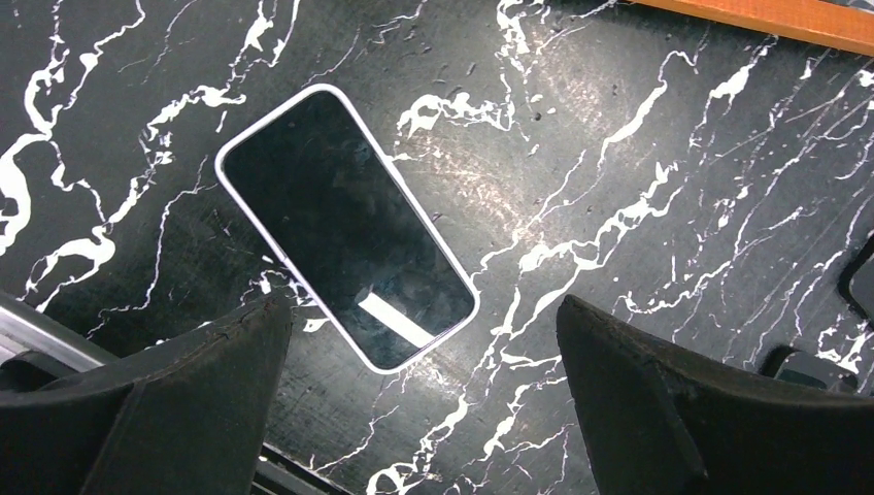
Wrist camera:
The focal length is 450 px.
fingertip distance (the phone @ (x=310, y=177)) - 4.4 in
